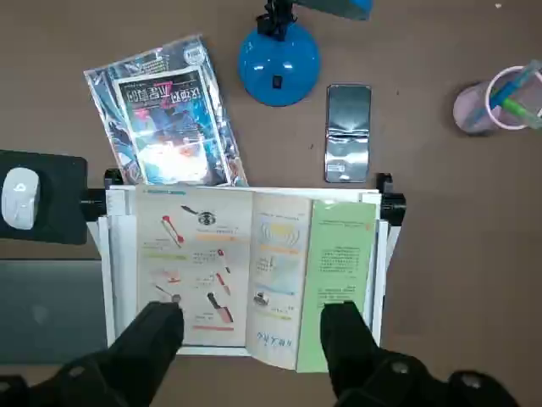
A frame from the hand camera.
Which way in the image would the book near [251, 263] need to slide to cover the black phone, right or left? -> Right
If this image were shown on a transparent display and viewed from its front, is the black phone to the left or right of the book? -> Right
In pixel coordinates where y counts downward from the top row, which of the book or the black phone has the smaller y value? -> The black phone
